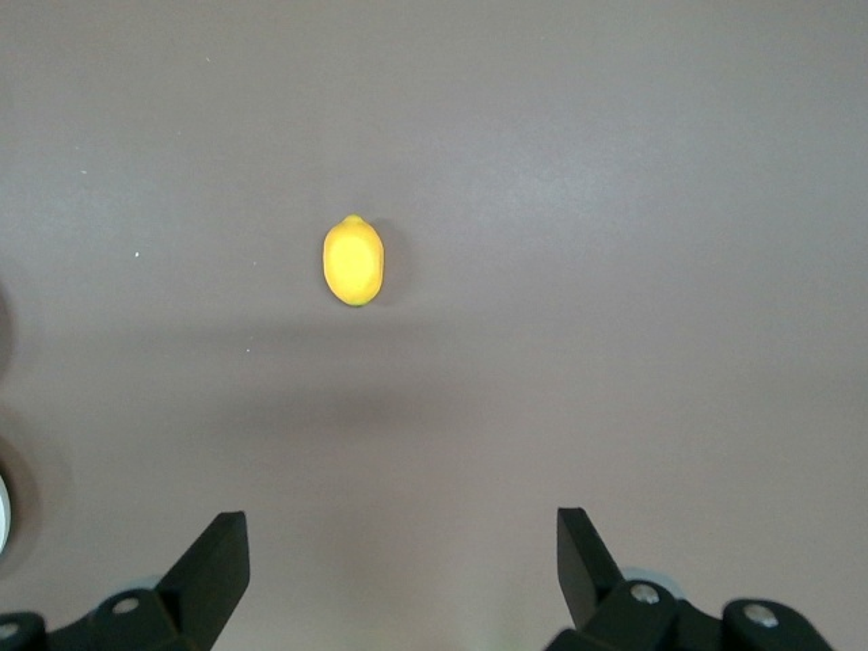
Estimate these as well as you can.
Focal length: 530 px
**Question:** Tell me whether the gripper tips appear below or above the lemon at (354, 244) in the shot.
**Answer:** below

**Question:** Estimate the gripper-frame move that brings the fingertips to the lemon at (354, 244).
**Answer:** left by 2.6 in / up by 3.9 in / forward by 14.3 in

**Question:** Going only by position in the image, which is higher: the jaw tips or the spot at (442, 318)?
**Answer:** the spot at (442, 318)

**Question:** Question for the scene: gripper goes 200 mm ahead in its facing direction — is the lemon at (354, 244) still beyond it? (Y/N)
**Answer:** Y

